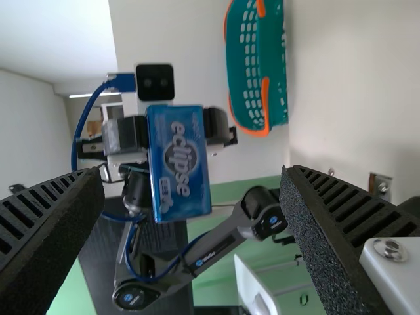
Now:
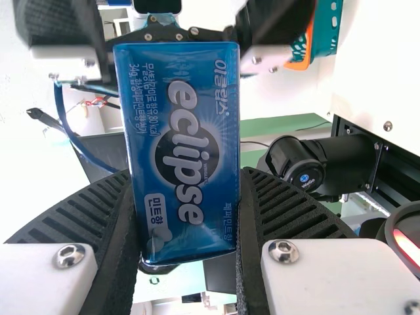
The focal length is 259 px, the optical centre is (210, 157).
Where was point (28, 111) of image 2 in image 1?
[11, 188]
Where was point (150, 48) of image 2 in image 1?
[163, 108]
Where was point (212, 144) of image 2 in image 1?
[192, 151]
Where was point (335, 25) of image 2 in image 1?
[283, 104]
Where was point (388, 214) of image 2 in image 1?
hidden
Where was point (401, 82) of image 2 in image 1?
[332, 139]
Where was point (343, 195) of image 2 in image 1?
hidden
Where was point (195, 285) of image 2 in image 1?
out of view
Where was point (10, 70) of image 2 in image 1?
out of view
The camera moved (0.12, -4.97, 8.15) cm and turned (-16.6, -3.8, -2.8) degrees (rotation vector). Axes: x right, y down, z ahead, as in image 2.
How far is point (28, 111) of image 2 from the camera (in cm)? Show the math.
Match in image 1: (11, 188)
Lens distortion: small
Corrected for the turn = (11, 188) rotated by (16.6, 3.8, 2.8) degrees = (35, 104)
Parallax in x = 35 - 28 = 7 px, too small to triangulate
Estimated depth ≈ 183.4 cm
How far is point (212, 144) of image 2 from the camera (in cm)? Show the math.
Match in image 1: (192, 151)
Lens distortion: small
Corrected for the turn = (192, 151) rotated by (16.6, 3.8, 2.8) degrees = (211, 73)
Parallax in y = 73 - 144 = -71 px
Pixels from centre = 73 - 157 = -84 px
Depth = (focal length * move down - pixels from centre * move ahead) / parallax = (259 * (-4.97) - (-84) * 8.15) / (-71) = (-1287.23 - (-684.6)) / (-71) = -602.63 / (-71) = 8.5 cm
